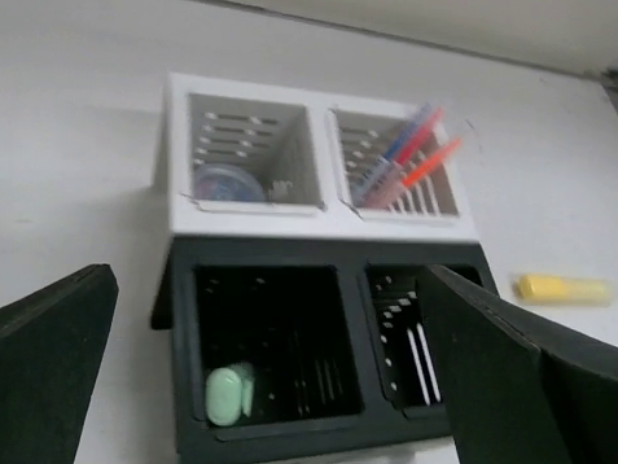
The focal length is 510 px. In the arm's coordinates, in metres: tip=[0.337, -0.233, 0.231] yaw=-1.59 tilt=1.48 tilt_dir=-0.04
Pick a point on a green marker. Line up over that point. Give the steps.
Green marker: pixel (228, 394)
Where the gripper would land: (207, 368)
Error right in the image ≈ 0.009 m
Error up in the image ≈ -0.012 m
Image right, in the arm's axes = (cos(yaw), sin(yaw)) = (cos(-1.59), sin(-1.59)) = (-0.019, -1.000)
Image up, in the arm's axes = (-sin(yaw), cos(yaw)) = (1.000, -0.019)
Move = error right × image right + error up × image up = 0.009 × (-0.019, -1.000) + (-0.012) × (1.000, -0.019) = (-0.012, -0.009) m
Goal = tip + move = (0.337, -0.233) + (-0.012, -0.009) = (0.325, -0.242) m
Length of the move = √((-0.012)² + (-0.009)²) = 0.015 m
Lined up before moving (within 0.02 m)? 0.015 < 0.02, so yes
